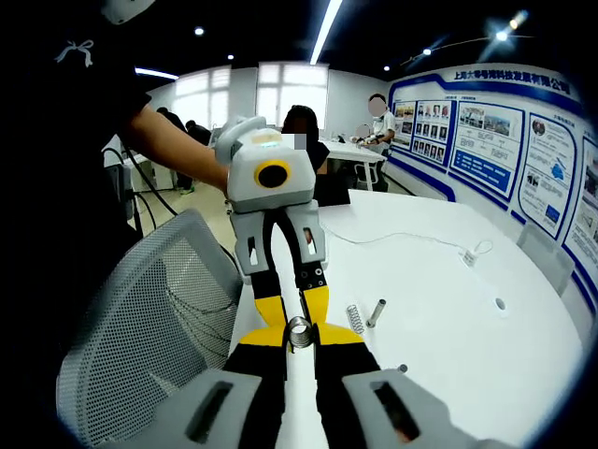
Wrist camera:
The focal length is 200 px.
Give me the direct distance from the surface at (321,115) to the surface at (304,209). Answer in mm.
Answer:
4648
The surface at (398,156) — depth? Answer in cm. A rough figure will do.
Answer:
364
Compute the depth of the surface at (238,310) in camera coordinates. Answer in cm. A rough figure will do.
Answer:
29
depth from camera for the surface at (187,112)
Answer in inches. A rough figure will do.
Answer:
142
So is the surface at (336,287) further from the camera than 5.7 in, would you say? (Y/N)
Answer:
Y
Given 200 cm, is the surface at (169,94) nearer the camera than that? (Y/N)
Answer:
N
